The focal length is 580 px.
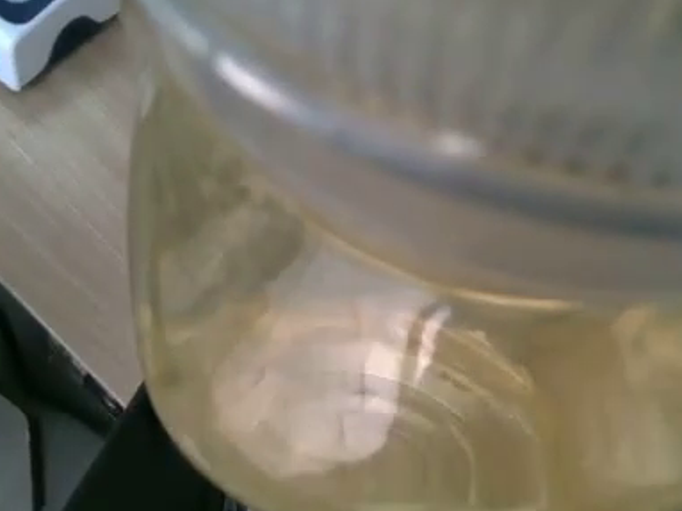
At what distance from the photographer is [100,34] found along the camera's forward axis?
44.7 centimetres

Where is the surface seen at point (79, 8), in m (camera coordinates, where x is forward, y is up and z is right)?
(0.426, 0.176, -0.186)

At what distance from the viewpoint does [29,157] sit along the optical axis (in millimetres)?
401

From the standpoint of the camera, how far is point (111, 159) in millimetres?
421

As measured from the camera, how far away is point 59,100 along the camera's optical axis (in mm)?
420

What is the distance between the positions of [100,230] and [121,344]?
80 millimetres

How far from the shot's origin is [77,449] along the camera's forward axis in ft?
3.059

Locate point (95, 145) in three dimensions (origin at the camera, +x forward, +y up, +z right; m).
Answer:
(0.420, 0.078, -0.173)

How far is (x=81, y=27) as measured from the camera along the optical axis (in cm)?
43.4

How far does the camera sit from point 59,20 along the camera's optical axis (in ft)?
1.365

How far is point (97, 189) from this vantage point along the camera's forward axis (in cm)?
41.1

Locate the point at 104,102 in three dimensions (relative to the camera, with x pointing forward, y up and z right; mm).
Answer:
(431, 111, -171)

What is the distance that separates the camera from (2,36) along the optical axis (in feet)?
1.267

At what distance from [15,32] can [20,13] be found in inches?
0.55
